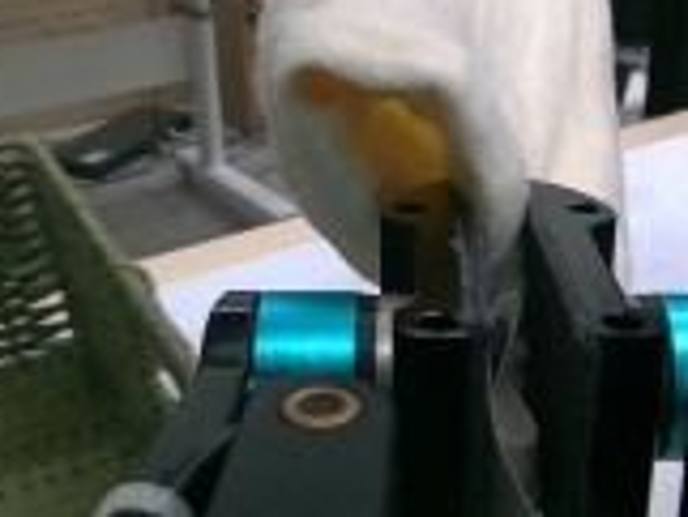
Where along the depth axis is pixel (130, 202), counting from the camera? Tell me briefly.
Along the camera's viewing axis, pixel (130, 202) is 89.9 in out.
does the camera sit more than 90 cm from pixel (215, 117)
yep
